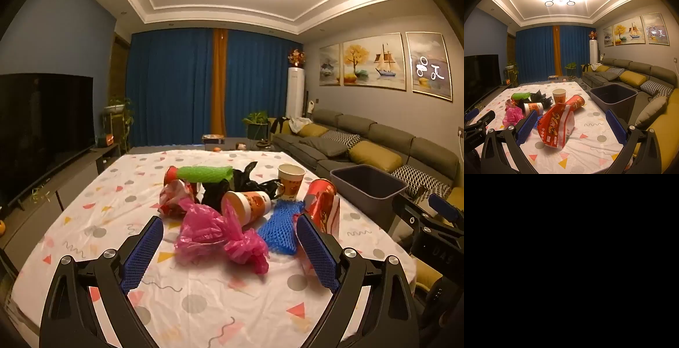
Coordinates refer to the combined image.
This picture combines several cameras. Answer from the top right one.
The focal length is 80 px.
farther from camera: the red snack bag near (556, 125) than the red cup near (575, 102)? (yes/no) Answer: No
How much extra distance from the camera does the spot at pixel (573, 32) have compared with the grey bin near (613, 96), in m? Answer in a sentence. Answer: In this image, the spot at pixel (573, 32) is behind the grey bin near (613, 96) by roughly 2.49 m.
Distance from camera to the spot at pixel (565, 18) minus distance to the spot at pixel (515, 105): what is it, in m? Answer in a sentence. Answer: The distance from the camera to the spot at pixel (565, 18) exceeds that to the spot at pixel (515, 105) by 2.08 m.
